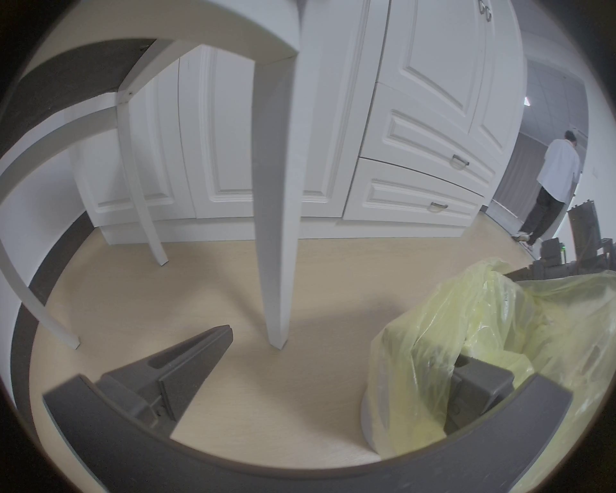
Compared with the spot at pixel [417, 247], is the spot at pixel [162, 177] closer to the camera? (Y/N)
Y.
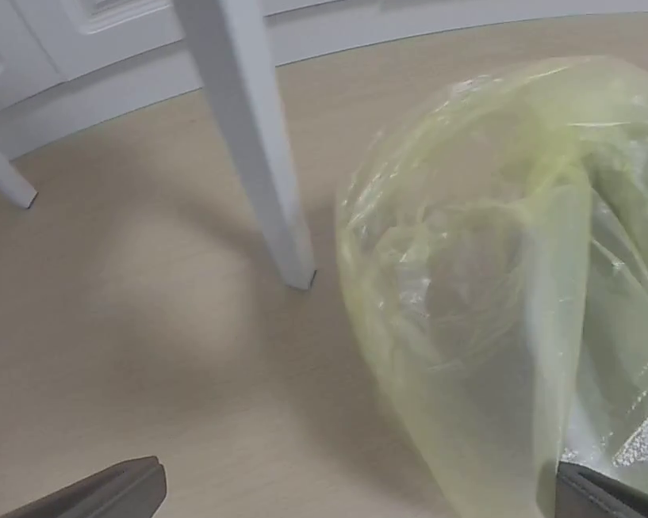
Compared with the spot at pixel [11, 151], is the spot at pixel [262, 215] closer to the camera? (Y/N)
Y.
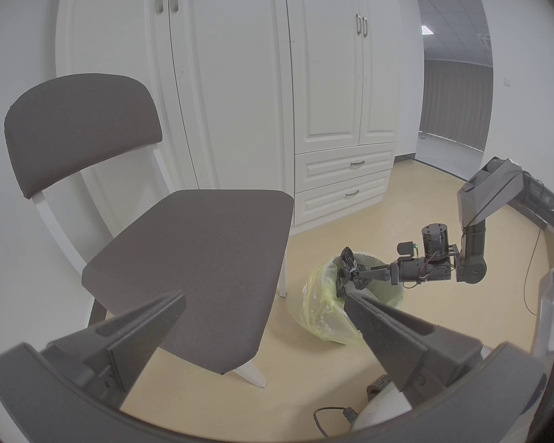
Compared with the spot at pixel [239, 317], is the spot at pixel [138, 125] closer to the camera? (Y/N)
N.
